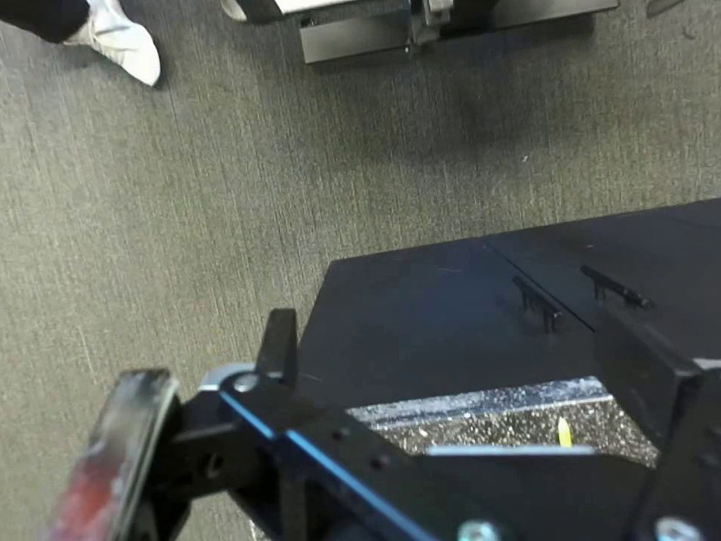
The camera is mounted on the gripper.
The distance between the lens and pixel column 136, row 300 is 1.29 m.
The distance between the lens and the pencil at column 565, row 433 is 0.40 m.
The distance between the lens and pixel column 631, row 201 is 1.19 m.
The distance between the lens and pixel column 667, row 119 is 1.15 m.
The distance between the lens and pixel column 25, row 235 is 1.27 m.
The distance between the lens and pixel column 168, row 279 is 1.28 m.
